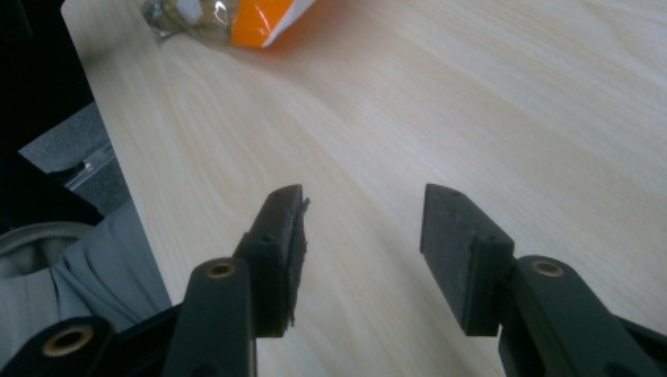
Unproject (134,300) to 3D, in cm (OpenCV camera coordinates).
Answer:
(-14.9, 8.5, 25.5)

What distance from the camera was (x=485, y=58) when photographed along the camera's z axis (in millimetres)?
176

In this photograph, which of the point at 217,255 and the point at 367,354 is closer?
the point at 367,354

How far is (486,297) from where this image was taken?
0.073 meters

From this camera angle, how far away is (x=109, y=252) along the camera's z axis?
27.7 centimetres

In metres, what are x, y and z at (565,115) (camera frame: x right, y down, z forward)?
(0.102, -0.032, 0.150)

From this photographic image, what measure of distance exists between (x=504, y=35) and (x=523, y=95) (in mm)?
41

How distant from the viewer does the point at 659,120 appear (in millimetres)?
136

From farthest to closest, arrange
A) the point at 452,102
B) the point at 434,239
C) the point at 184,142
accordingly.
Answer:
the point at 184,142
the point at 452,102
the point at 434,239

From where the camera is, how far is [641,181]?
129mm

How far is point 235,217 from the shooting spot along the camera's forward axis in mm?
183

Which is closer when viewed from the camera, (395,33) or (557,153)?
(557,153)

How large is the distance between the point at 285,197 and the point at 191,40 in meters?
0.235

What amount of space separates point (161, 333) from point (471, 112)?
156mm

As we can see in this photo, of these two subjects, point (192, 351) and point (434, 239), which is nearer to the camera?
point (192, 351)

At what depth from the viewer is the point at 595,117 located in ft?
0.476

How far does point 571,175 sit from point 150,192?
0.223 metres

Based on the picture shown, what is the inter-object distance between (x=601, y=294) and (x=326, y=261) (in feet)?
0.339

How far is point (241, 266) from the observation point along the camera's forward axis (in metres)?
0.069

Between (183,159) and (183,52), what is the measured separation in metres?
0.105

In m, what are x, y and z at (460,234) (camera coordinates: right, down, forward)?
(0.029, 0.011, 0.077)

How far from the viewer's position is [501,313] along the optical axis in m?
0.071

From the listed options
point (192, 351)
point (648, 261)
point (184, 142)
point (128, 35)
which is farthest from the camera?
point (128, 35)
